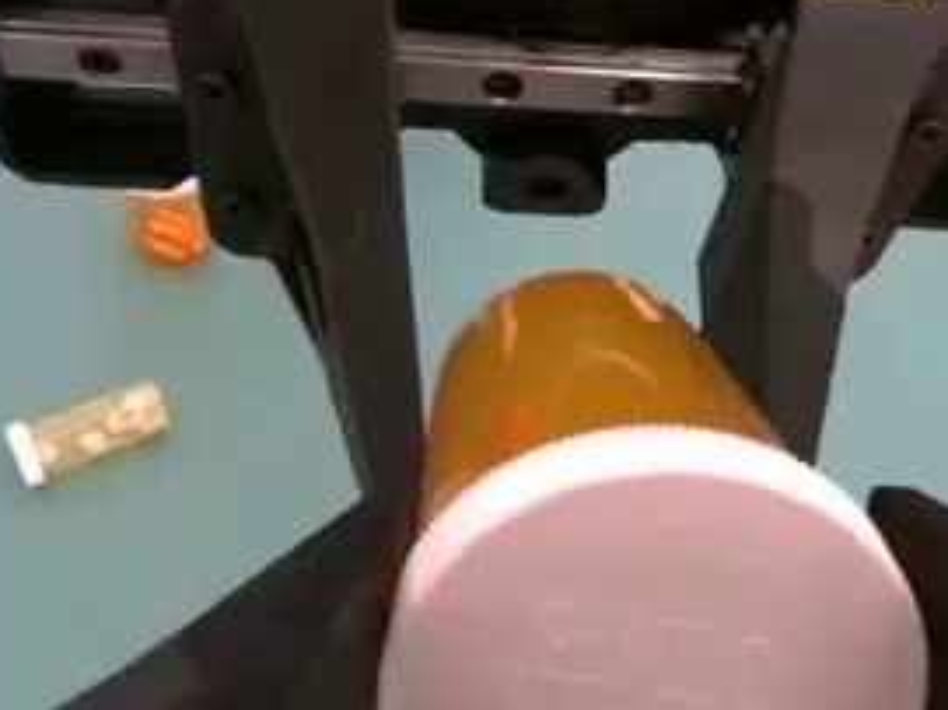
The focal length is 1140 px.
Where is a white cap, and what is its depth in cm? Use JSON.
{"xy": [652, 673], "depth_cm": 8.6}
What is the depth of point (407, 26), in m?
0.17
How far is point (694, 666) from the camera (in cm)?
8.6
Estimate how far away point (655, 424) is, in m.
0.09
